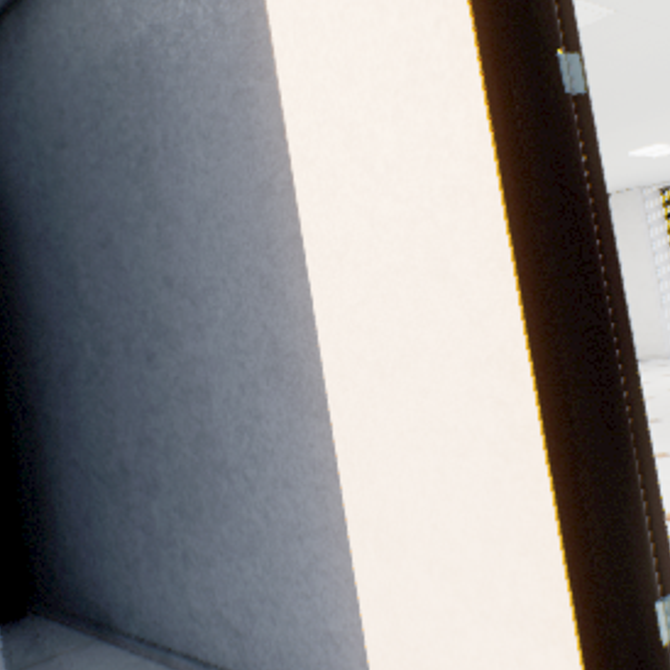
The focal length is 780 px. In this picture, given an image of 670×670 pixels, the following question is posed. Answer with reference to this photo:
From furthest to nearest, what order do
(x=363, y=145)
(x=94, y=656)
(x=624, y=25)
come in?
1. (x=624, y=25)
2. (x=94, y=656)
3. (x=363, y=145)

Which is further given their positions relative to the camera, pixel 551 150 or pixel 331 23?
pixel 331 23

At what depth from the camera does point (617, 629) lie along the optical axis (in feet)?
5.71

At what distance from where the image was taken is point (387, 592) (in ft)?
7.29

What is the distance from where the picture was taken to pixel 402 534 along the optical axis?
2.16 metres

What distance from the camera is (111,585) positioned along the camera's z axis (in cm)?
347

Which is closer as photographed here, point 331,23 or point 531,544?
point 531,544

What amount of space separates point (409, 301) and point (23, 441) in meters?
2.79

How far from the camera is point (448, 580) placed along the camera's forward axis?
6.75ft

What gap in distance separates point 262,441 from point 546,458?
1062 mm

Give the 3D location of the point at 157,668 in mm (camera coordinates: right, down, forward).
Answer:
(-705, 1305, 3123)

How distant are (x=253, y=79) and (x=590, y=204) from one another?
1.12m

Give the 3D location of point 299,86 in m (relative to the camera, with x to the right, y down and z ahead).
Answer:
(-0.11, -0.73, 2.26)

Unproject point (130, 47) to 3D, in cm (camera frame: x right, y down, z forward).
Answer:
(-78, -110, 290)

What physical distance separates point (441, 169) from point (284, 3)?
78cm

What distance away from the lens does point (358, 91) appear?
2091 mm

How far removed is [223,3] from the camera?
2.47 meters

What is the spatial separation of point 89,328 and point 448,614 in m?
2.04

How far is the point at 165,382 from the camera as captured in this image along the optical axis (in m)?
2.97

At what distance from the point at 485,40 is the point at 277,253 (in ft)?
3.05

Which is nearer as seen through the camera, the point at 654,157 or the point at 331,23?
the point at 331,23

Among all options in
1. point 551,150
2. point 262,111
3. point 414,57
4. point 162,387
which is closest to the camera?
point 551,150

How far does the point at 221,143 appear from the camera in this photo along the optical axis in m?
2.56
